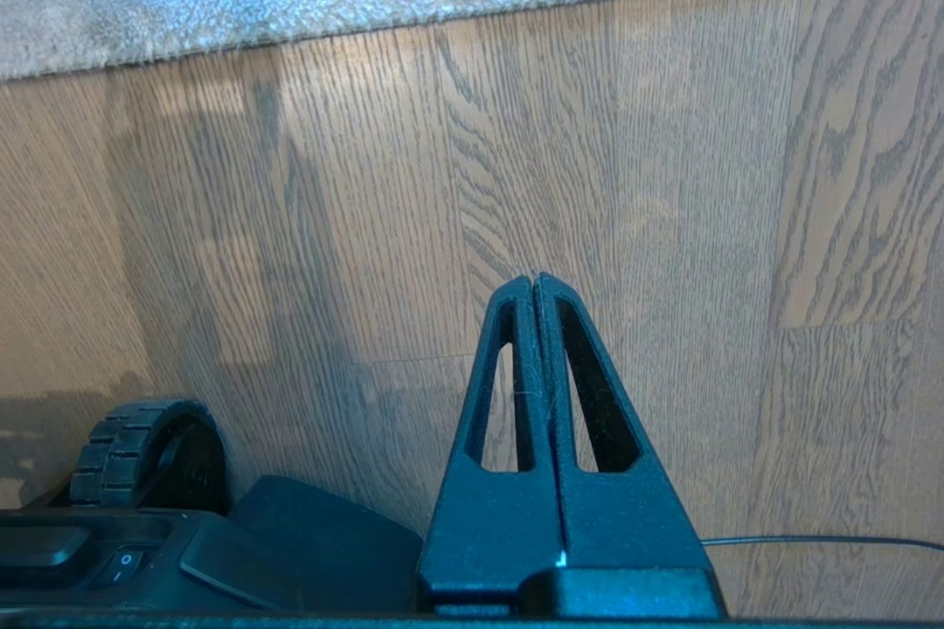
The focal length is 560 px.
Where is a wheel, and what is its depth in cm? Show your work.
Location: (154, 455)
Edge pixels: (81, 450), (224, 457)
Size in pixels = sqrt((224 - 81)^2 + (457 - 450)^2) = 143 px
True size ≈ 12.6 cm
Depth = focal length * true size / size in pixels = 560 * 12.6 / 143 = 49.3 cm
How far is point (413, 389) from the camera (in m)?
0.53
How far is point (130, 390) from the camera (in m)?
0.54
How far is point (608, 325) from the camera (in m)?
0.48
